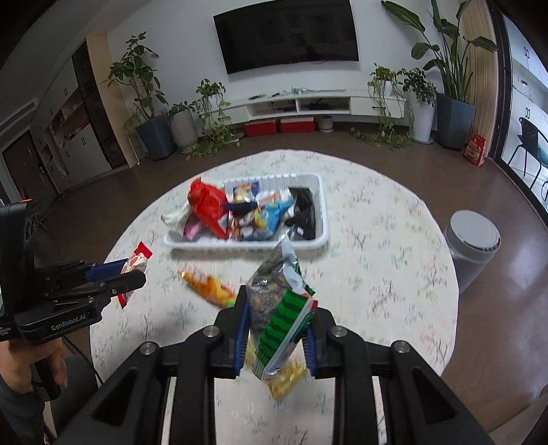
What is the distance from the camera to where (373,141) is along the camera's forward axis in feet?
5.838

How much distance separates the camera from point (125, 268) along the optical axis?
0.555 feet

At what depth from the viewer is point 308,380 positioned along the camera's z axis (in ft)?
0.559

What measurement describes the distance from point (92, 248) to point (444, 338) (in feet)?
6.887

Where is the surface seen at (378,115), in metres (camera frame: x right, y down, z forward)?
(1.025, -1.078, 1.749)

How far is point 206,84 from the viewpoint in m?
1.840

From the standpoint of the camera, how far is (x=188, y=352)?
0.060m

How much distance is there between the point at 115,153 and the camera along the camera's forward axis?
2421 mm

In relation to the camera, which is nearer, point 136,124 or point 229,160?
point 229,160

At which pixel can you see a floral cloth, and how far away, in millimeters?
(377, 274), 251 millimeters

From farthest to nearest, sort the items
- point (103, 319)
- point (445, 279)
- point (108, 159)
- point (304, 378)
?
point (108, 159) → point (103, 319) → point (445, 279) → point (304, 378)

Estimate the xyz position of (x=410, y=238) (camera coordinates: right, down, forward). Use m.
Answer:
(0.211, 0.022, 0.284)

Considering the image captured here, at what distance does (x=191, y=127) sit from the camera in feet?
7.136

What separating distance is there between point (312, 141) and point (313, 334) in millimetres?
2057

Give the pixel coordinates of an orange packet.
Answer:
(210,290)

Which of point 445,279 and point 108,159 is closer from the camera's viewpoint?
point 445,279

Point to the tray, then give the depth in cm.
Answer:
[306, 245], 27.4 cm

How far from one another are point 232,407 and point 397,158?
6.228ft

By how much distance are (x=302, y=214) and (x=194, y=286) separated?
0.183 metres

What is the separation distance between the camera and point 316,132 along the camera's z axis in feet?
6.971

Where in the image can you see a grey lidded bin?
[473, 240]
